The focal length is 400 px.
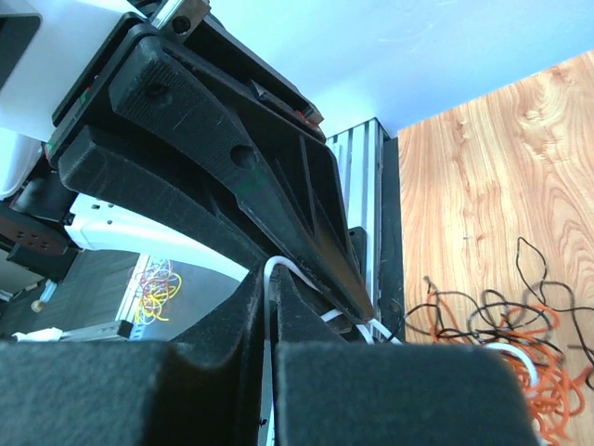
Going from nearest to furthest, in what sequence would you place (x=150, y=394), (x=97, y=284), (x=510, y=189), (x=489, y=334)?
(x=150, y=394)
(x=489, y=334)
(x=510, y=189)
(x=97, y=284)

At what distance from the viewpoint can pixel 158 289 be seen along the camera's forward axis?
2.414 feet

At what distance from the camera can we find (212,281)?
662 mm

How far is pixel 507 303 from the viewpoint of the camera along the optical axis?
14.78 inches

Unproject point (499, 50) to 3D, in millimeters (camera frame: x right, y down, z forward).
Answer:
(265, -225, 522)

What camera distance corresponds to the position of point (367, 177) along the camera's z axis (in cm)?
58.5

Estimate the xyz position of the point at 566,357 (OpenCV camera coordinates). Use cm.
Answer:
(21.8, 10.9, 32.6)

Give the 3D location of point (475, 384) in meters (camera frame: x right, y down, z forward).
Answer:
(0.014, 0.013, 0.032)

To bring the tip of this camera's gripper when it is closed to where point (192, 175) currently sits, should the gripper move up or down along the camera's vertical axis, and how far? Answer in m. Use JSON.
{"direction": "up", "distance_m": 0.036}

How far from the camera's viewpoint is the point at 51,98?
0.134 m

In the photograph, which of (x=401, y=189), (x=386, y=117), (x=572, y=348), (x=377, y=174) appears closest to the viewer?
(x=572, y=348)

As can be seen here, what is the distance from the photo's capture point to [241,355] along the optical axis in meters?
0.067

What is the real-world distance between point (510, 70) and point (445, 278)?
1.041 ft

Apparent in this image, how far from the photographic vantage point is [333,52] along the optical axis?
0.562 m

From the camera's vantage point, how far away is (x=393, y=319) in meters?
0.445

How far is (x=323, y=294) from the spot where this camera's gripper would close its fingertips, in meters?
0.023

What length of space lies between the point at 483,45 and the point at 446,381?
0.594 meters

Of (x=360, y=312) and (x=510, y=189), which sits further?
(x=510, y=189)

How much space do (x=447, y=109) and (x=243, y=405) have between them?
627 millimetres

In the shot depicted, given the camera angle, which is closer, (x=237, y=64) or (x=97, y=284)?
(x=237, y=64)

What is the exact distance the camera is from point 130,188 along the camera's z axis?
0.134 m

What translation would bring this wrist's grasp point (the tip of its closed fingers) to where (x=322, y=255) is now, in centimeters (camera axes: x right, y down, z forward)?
(1.9, -0.6, 0.1)

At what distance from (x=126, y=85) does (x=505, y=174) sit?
1.436 feet

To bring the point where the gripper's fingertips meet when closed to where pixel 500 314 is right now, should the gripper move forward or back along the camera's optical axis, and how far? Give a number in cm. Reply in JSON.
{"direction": "forward", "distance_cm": 22.4}

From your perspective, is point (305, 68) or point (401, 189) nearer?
point (401, 189)

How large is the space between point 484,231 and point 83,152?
1.332 feet

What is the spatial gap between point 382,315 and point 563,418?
19.1cm
